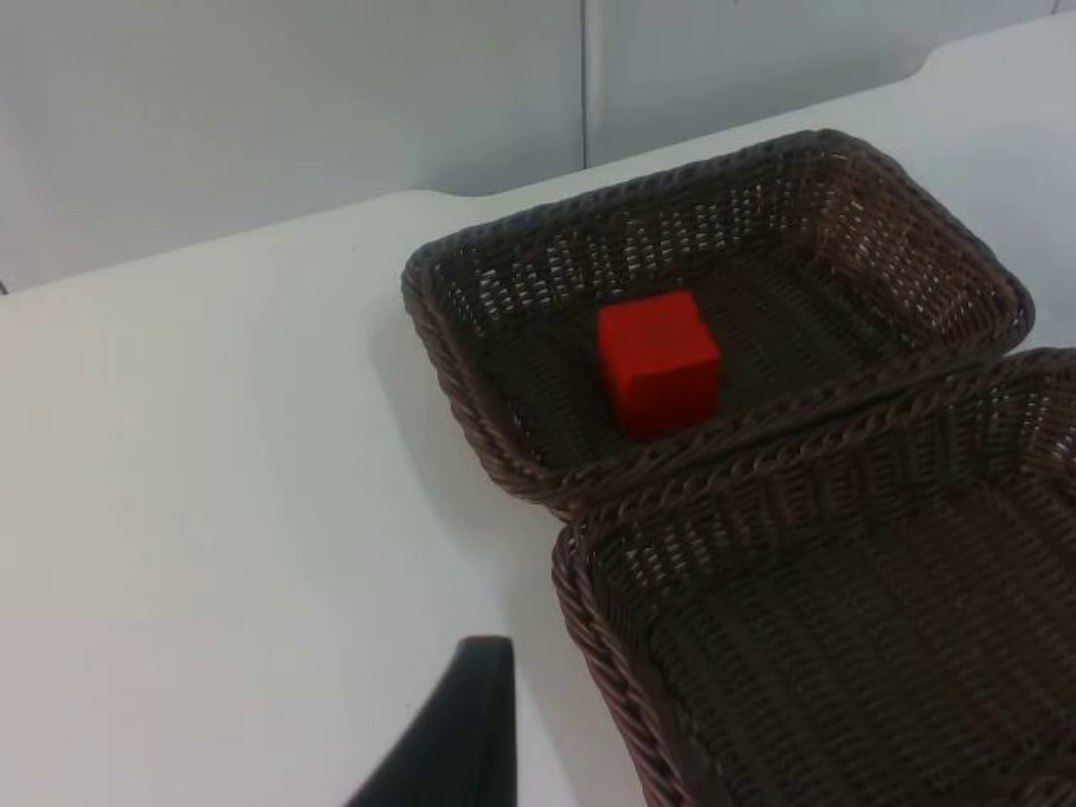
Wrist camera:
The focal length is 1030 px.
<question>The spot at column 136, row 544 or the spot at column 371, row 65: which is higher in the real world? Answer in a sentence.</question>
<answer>Of the spot at column 136, row 544 and the spot at column 371, row 65, the spot at column 371, row 65 is higher.</answer>
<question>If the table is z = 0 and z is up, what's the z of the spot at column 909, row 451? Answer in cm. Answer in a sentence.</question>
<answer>The spot at column 909, row 451 is 4.3 centimetres above the table.</answer>
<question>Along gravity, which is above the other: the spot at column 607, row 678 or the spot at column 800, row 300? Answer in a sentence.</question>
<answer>Of the spot at column 607, row 678 and the spot at column 800, row 300, the spot at column 607, row 678 is higher.</answer>
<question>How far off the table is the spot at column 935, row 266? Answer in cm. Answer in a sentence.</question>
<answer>The spot at column 935, row 266 is 5.2 centimetres above the table.</answer>
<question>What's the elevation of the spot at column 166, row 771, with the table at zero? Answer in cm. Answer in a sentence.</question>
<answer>Measured up from the table, the spot at column 166, row 771 is at 0.0 centimetres.</answer>
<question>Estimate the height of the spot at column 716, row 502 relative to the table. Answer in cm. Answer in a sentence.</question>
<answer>Measured up from the table, the spot at column 716, row 502 is at 5.0 centimetres.</answer>
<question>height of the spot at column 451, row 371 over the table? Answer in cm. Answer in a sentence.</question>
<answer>The spot at column 451, row 371 is 7.0 centimetres above the table.</answer>
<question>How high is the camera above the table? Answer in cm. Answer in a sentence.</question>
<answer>The lens's height over the table is 44.1 centimetres.</answer>
